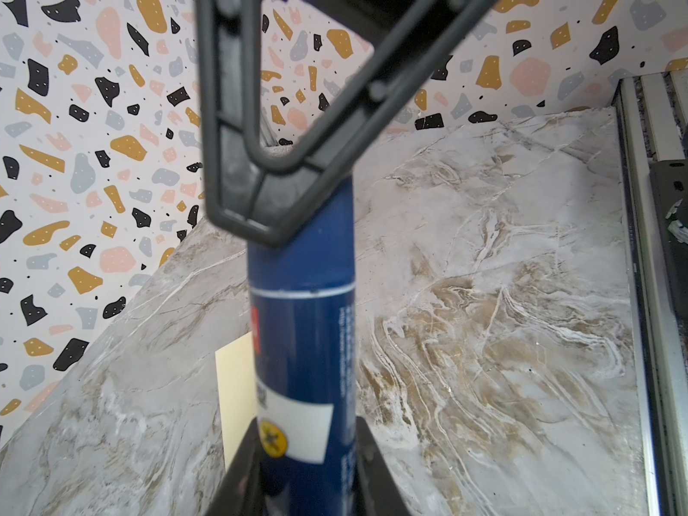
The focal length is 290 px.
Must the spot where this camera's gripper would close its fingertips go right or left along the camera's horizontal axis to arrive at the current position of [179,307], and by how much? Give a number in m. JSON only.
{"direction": "left", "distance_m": 0.276}

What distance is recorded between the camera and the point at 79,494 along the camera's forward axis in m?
0.302

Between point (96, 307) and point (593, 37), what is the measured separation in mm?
936

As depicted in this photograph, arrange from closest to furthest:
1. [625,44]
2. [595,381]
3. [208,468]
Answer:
[595,381] < [208,468] < [625,44]

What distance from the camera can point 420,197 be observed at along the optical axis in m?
0.473

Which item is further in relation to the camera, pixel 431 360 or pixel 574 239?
pixel 574 239

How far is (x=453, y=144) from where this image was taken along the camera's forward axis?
538mm

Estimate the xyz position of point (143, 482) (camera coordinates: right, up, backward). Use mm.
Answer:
(-229, -239, -294)

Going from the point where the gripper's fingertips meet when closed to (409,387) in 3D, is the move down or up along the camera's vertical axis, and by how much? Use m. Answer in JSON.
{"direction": "down", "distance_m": 0.067}

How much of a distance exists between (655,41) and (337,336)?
2.253 ft

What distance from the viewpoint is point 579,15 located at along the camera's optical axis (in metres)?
0.490

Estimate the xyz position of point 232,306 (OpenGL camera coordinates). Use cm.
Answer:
(-17.6, -7.2, -43.3)

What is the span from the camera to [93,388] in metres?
0.403

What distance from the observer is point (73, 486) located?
0.310 metres

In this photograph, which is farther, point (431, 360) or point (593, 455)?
point (431, 360)

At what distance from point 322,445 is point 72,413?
0.551 metres

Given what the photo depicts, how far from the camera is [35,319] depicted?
0.423 meters

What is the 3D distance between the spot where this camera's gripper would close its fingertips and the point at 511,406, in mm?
242

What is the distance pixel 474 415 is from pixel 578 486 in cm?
7.3

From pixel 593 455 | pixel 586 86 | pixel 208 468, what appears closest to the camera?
pixel 593 455

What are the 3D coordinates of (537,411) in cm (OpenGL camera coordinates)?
(16.1, -12.1, -25.8)

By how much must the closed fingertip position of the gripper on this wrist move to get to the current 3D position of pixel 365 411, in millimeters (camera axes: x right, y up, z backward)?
(32, -90, -197)

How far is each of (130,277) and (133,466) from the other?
364mm

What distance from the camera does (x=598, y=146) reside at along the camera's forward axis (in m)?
0.441

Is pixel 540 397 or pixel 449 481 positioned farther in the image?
pixel 540 397

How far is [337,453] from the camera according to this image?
0.202 ft

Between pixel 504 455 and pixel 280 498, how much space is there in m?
0.253
